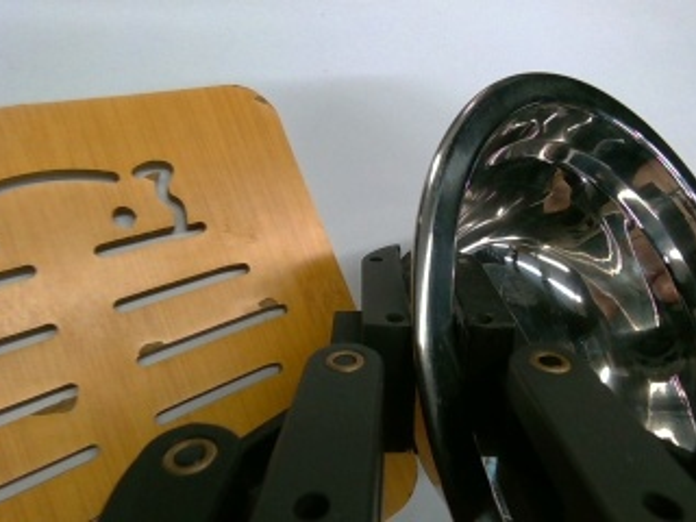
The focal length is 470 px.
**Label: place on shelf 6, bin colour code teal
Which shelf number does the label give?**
Shelf 6

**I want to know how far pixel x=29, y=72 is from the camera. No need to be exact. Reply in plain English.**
I'd say 134 millimetres.

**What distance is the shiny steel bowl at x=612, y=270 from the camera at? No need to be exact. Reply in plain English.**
Maybe 170 millimetres.

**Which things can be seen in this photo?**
A slotted wooden board, a shiny metal bowl and black gripper fingers on a pale surface.

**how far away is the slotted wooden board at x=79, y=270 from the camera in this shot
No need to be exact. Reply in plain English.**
It's roughly 122 millimetres from the lens.

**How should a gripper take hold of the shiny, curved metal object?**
Pinch its rim gently but firmly

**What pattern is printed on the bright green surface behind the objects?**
The surface isn't green; it's plain pale grey-white

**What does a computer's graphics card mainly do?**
Renders images for the display

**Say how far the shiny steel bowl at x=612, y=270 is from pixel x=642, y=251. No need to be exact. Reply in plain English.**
It comes to 13 millimetres.

